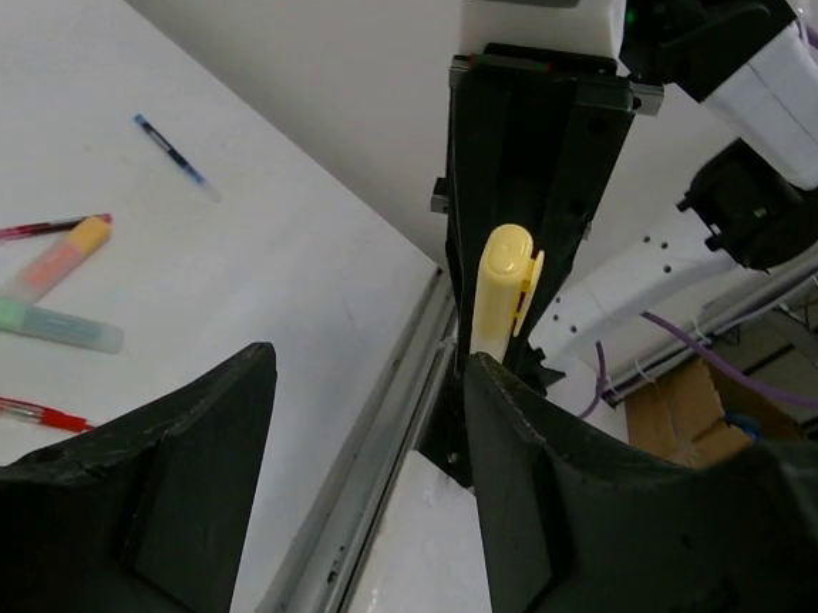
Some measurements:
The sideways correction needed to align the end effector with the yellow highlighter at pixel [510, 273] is 0.043 m right.
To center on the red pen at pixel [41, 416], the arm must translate left.
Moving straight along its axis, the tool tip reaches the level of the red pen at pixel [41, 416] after 0.101 m.
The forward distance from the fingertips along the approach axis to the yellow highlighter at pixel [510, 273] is 0.031 m.
